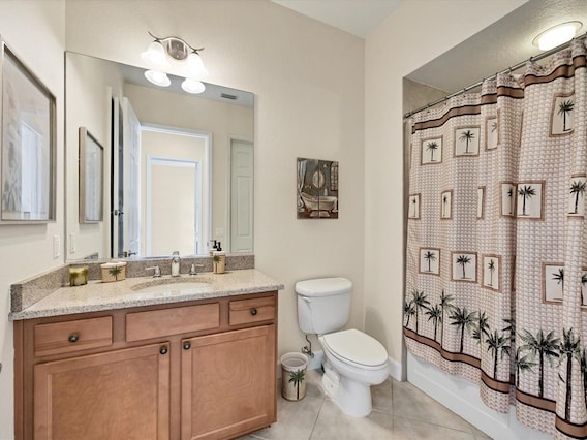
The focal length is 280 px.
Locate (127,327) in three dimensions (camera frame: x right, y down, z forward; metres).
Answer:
(-0.73, 0.47, 1.24)

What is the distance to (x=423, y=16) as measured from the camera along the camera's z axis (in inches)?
73.3

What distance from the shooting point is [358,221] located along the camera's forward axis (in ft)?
7.81

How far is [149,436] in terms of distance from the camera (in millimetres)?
1285

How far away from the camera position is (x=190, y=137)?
1.88 meters

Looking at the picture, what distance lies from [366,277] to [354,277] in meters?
0.11

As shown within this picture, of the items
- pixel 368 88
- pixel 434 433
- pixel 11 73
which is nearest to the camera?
pixel 11 73

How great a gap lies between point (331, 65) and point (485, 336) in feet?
7.10

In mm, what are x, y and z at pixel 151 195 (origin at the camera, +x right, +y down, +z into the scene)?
(-899, -154, 1791)

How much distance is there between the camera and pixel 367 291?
7.82 feet

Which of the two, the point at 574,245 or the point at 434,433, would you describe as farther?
the point at 434,433

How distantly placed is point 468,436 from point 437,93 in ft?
7.66

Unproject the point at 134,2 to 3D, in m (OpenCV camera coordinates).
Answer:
(-0.95, -1.30, 1.69)

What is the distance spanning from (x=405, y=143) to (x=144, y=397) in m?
2.19

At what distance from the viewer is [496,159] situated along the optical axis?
1457 millimetres

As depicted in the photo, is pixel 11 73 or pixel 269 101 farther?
pixel 269 101

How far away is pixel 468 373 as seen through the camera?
1.60 metres

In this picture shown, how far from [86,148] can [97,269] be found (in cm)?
70

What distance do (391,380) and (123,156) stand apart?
243 cm

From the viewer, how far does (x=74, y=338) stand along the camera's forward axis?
3.79ft

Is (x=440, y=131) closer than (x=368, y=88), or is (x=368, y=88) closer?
(x=440, y=131)

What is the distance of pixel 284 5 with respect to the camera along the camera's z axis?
2.08 meters

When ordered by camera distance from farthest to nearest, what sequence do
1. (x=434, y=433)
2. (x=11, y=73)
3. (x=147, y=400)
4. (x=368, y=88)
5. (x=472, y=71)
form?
(x=368, y=88), (x=472, y=71), (x=434, y=433), (x=147, y=400), (x=11, y=73)
